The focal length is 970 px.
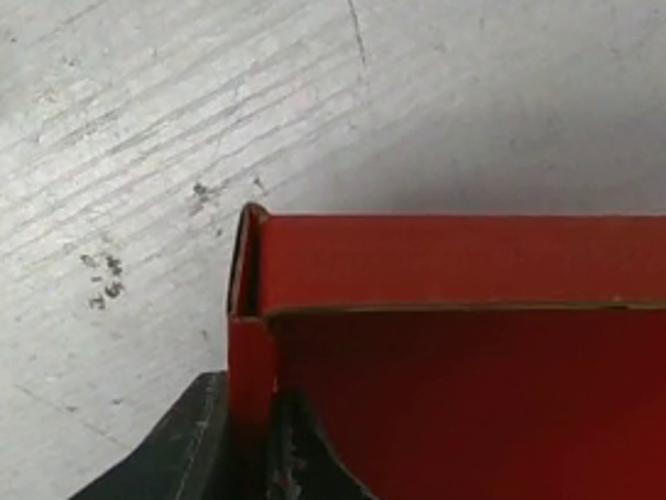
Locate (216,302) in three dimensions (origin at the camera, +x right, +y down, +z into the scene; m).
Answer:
(-0.024, 0.011, 0.196)

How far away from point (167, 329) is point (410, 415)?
0.056 meters

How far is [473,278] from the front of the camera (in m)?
0.129

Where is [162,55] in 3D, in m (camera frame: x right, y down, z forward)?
(-0.034, -0.039, 0.192)

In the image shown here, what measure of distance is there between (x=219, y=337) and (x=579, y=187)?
0.078 metres

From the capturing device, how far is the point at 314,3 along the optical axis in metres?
0.191

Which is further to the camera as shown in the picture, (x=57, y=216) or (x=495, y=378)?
(x=57, y=216)

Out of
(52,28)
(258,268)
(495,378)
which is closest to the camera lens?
(258,268)

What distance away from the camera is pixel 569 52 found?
0.629ft

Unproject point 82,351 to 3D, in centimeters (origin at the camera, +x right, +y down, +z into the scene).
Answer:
(-5.2, 2.1, 19.7)

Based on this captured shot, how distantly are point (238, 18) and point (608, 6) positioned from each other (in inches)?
2.83

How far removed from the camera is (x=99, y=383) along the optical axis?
197mm

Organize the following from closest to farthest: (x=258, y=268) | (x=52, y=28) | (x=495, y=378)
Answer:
(x=258, y=268) < (x=495, y=378) < (x=52, y=28)

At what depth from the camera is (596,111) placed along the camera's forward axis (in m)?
0.193

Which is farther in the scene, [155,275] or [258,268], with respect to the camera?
[155,275]

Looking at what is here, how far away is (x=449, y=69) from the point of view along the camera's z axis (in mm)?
192

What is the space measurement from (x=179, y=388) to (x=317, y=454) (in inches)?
3.68

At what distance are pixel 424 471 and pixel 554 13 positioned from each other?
0.092 meters

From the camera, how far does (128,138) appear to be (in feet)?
0.634

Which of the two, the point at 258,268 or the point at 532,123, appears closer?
the point at 258,268

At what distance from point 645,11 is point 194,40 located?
8.8cm

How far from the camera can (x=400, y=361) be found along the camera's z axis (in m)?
0.162

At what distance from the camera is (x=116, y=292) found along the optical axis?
0.196 metres
